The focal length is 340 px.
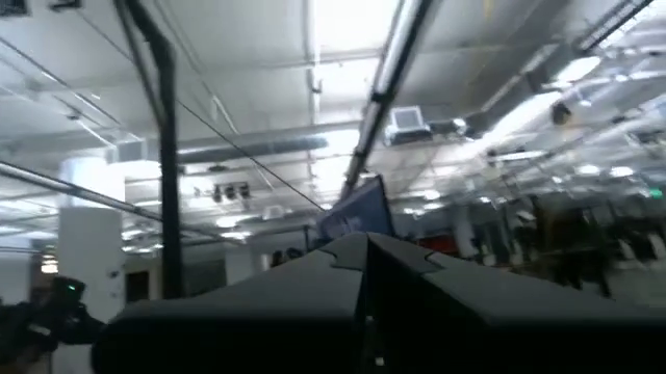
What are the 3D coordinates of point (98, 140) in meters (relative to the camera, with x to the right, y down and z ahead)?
(-2.900, -0.583, 4.118)

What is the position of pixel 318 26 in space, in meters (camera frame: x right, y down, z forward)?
(-0.128, -1.433, 2.972)

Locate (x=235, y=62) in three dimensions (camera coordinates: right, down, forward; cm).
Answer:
(-94.7, -121.6, 325.4)

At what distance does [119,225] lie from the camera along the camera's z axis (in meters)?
4.273

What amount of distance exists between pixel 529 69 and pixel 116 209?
534.9 centimetres

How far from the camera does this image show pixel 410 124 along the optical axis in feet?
13.688

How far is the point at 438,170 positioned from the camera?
5.518 meters

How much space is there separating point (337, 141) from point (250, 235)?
243.8 centimetres

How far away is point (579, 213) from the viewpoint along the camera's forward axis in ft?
13.590

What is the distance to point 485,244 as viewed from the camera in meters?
5.177

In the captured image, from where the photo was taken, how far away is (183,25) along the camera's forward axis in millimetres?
2816

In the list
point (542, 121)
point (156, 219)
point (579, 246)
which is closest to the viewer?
point (579, 246)

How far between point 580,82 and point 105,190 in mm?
5878

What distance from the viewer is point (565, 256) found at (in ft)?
13.787

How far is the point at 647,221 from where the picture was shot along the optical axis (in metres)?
4.756

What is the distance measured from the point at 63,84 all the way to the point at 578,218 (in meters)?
5.928

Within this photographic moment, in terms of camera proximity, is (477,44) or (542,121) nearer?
(477,44)

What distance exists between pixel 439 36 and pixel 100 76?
3.337m

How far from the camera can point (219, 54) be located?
3129mm

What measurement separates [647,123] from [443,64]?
3.199 meters

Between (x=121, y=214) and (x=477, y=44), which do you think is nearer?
(x=477, y=44)

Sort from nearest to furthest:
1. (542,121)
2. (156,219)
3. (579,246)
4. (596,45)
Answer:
1. (596,45)
2. (579,246)
3. (542,121)
4. (156,219)

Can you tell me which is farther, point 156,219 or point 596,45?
point 156,219
